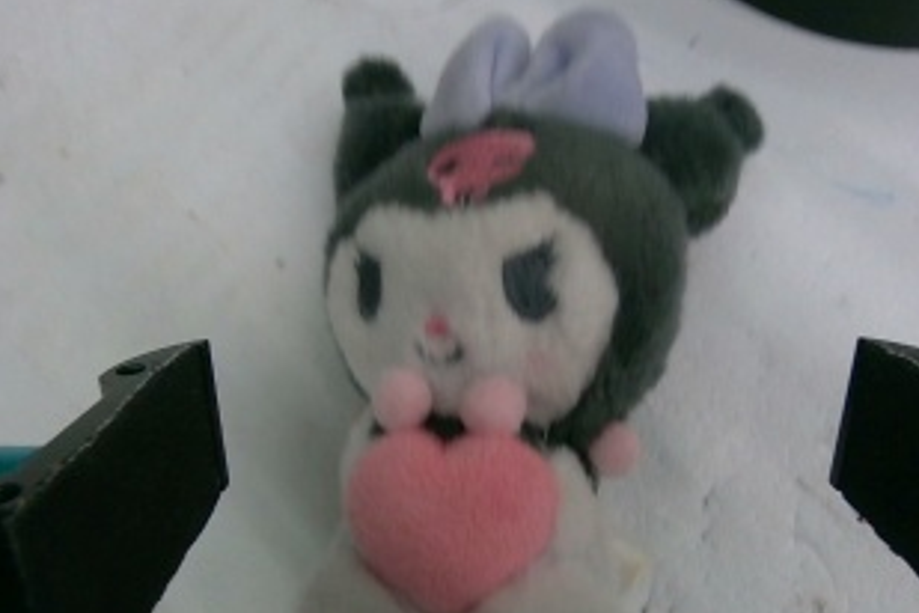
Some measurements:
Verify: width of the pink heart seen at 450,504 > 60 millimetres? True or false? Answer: false
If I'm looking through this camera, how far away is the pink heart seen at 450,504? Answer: Approximately 87 millimetres.
